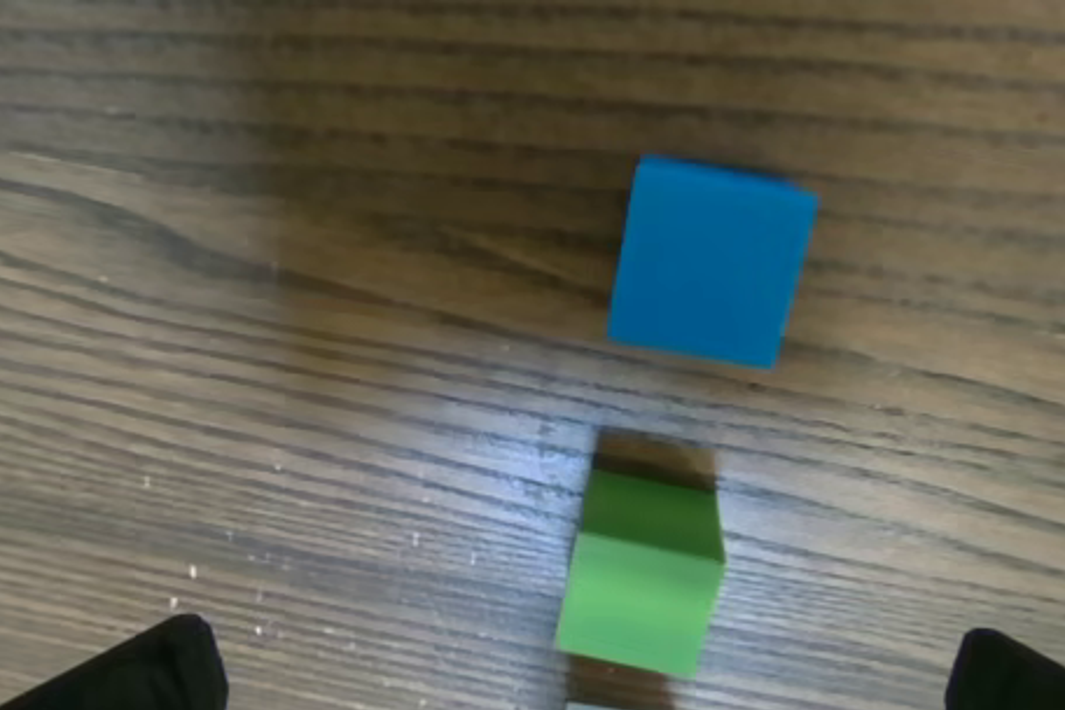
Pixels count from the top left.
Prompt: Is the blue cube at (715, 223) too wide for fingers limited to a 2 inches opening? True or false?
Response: False.

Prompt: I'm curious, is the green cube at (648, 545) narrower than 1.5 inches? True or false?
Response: True.

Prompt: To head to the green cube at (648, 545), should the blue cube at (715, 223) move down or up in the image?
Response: Down.

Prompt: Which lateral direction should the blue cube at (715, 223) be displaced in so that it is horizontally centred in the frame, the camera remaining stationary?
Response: Left.

